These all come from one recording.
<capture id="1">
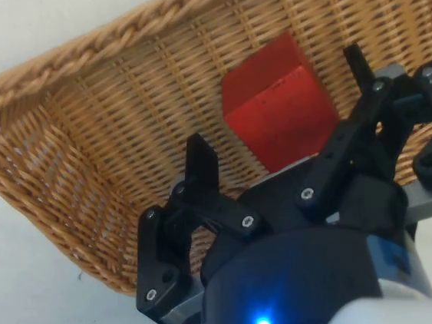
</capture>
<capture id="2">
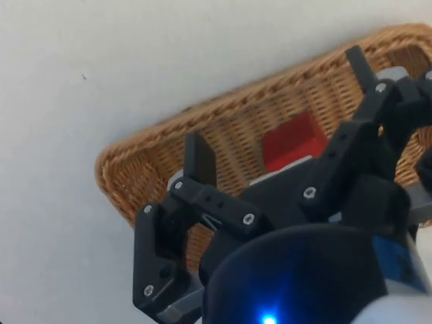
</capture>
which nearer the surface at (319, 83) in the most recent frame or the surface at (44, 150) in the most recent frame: surface at (319, 83) in the most recent frame
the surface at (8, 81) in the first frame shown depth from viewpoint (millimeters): 234
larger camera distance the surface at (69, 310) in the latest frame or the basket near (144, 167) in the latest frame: surface at (69, 310) in the latest frame
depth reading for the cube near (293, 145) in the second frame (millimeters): 395
